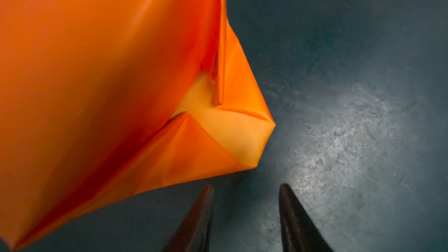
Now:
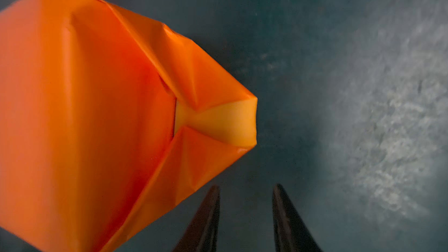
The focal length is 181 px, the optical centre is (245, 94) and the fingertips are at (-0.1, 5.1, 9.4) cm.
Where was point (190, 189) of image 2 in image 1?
[160, 182]
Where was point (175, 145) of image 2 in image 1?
[179, 128]
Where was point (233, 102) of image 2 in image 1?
[251, 116]
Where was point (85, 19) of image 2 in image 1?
out of view
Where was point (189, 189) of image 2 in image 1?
[158, 182]
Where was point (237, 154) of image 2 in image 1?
[234, 168]
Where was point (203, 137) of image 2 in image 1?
[205, 135]
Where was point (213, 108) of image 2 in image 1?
[230, 112]
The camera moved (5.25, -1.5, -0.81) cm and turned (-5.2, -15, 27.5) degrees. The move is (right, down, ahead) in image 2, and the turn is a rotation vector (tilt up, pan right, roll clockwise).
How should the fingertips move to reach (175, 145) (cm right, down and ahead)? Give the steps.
Same point in image 1: (179, 128)
Lens distortion: small
Without the rotation = (179, 128) rotated by (5.2, 15, -27.5) degrees = (246, 125)
Shift in x = 246 - 175 = 71 px
Pixels from centre = 246 - 245 = 1 px
Depth = (focal length * move right - pixels from centre * move ahead) / shift = (181 * 5.25 - 1 * (-0.81)) / 71 = (950.25 - (-0.81)) / 71 = 951.06 / 71 = 13.4 cm
Right of the camera ~ -5.2 cm
Down from the camera ~ 3.5 cm
From the fingertips = (right, down, depth) - fingertips = (-5.2, 3.5, 13.4) - (-0.1, 5.1, 9.4) = (-5.1, -1.6, 4.0) cm
Is that point where the fingertips would close? no
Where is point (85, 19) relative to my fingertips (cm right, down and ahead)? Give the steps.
Same point in image 1: out of view, so can't triangulate
Depth ~ 8.6 cm
Right of the camera ~ -7.7 cm
Down from the camera ~ -3.3 cm
From the fingertips = (right, down, depth) - fingertips = (-7.7, -3.3, 8.6) - (-0.1, 5.1, 9.4) = (-7.6, -8.4, -0.8) cm
Is that point where the fingertips would close? no
